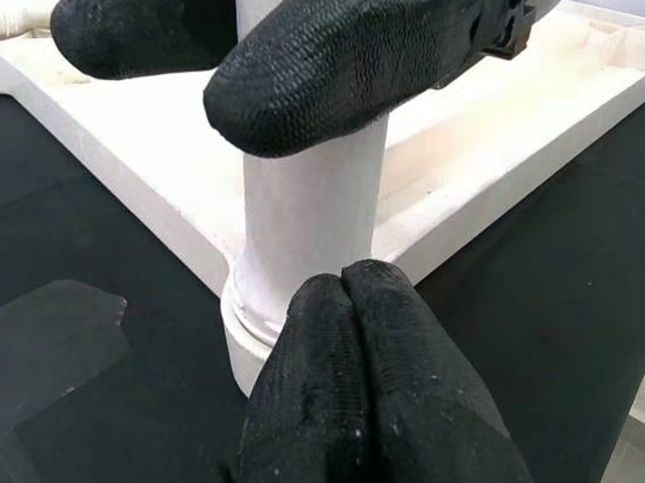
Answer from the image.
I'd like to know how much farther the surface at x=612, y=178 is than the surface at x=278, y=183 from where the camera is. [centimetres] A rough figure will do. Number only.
16

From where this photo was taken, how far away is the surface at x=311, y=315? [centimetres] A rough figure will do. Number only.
7

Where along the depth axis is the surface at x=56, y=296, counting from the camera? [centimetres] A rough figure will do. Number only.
18

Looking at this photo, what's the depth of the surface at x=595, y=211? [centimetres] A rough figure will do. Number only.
24

